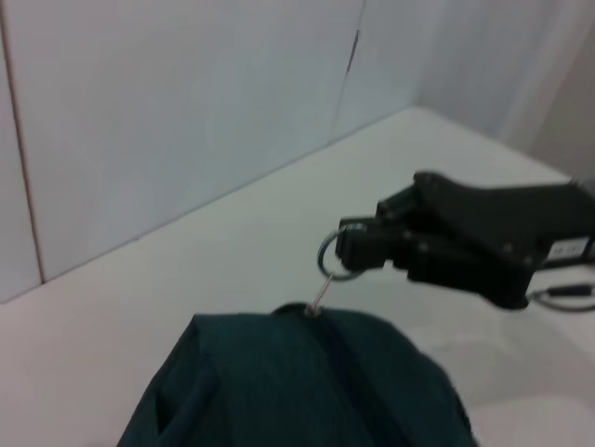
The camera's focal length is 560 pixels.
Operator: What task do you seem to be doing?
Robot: Handling a piece of cloth
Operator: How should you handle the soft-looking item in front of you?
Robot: Grip a fold of it gently and lift slowly so that it doesn't snag or slip.
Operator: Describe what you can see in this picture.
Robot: A black mechanical gripper reaches in from the right towards a dark teal, fabric-like item on a pale surface, with white panels behind.
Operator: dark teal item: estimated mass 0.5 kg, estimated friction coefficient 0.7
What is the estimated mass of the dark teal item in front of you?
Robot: Its estimated mass is 0.5 kg.
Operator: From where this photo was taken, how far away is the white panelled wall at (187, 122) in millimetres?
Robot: About 491 millimeters.
